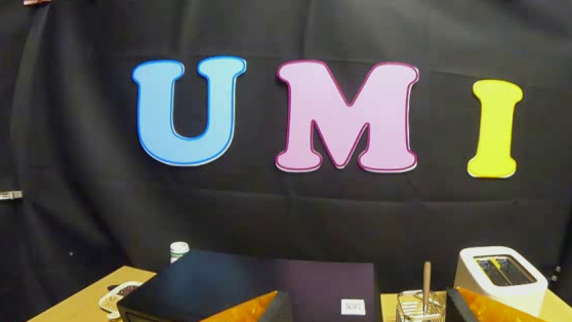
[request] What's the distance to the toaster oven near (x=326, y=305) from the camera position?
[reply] 37.7 centimetres
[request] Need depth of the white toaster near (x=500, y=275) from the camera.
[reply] 44.2 centimetres
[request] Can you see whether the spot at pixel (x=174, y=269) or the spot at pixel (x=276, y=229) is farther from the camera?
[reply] the spot at pixel (x=276, y=229)
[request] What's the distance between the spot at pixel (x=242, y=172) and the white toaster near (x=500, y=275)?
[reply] 64.8 centimetres
